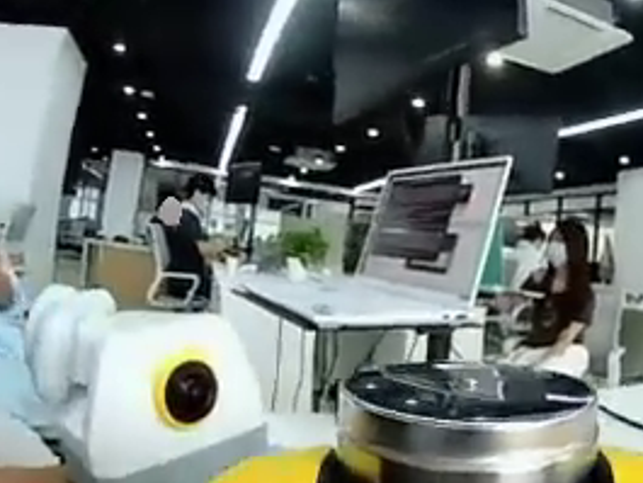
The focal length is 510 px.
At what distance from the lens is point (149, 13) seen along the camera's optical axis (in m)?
4.421

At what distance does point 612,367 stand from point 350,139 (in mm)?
4781

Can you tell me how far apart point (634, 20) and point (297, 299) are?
370.6cm

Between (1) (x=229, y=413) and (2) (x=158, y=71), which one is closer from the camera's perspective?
(1) (x=229, y=413)

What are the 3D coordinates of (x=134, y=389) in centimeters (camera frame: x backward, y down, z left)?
(-15.0, 4.6, 6.1)

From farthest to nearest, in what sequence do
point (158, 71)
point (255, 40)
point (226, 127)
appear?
point (226, 127), point (158, 71), point (255, 40)

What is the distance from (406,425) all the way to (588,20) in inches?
129.71

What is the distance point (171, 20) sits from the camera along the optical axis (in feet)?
14.766

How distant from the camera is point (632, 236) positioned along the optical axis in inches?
198.25

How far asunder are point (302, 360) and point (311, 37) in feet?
11.168

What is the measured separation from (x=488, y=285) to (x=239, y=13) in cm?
356.6

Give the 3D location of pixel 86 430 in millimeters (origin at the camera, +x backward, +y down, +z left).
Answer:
(-144, 59, 79)

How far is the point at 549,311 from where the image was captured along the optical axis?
2.110 m

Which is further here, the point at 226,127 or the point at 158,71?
the point at 226,127

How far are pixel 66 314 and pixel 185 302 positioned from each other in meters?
3.513

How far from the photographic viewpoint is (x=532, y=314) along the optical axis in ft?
7.222

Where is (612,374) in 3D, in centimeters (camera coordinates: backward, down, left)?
(-201.3, 63.9, -129.7)

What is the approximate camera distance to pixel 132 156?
23.873 feet

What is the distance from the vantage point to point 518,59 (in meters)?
3.379

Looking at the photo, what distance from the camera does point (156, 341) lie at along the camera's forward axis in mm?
158

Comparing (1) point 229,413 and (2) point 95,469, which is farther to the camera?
(1) point 229,413

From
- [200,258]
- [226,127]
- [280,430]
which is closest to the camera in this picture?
[280,430]

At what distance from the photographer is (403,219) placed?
93.0 cm
